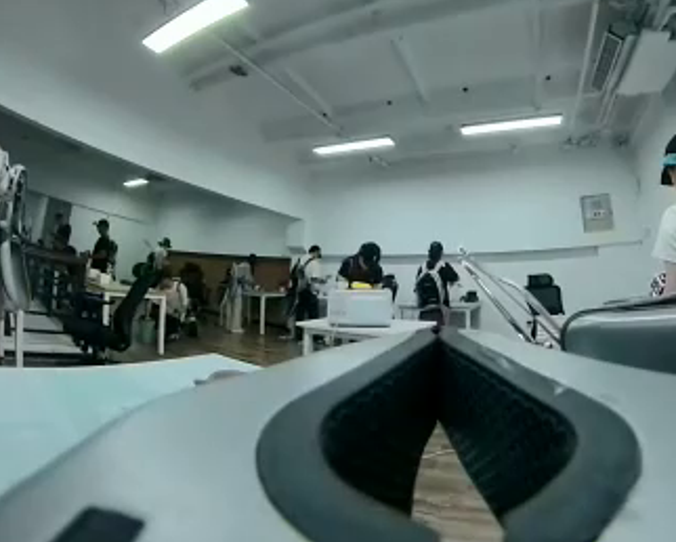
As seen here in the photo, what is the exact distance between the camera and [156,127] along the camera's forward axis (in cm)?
348.1

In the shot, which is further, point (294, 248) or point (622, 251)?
point (294, 248)

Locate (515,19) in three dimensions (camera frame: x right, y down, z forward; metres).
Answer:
(1.529, -2.237, 1.939)

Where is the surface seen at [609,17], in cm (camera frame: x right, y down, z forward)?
(231.0, -211.7, 147.6)

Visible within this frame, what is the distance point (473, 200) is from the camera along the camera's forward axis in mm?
4317

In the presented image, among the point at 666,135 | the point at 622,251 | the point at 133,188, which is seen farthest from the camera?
the point at 133,188

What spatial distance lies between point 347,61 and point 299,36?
24.40 inches

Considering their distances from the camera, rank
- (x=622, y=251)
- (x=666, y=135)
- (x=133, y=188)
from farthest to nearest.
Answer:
(x=133, y=188) → (x=622, y=251) → (x=666, y=135)

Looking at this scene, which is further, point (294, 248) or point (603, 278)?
point (294, 248)

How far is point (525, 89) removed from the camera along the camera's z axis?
284.9 cm

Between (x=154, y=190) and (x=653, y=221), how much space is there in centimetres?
844.5

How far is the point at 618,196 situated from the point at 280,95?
5009 millimetres

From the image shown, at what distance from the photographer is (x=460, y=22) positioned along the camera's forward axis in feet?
7.044

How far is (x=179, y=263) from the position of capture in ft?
21.619

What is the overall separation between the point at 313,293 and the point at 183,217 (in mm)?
3423

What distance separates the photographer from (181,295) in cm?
477.0

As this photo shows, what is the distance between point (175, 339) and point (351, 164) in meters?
3.869

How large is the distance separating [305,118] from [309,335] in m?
3.357

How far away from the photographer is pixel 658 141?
2228 mm

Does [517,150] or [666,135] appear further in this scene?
[517,150]

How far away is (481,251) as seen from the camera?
4.289m

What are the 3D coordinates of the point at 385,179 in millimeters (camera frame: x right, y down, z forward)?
(744, -1486, 5041)

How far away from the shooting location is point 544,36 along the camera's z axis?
203.1 cm
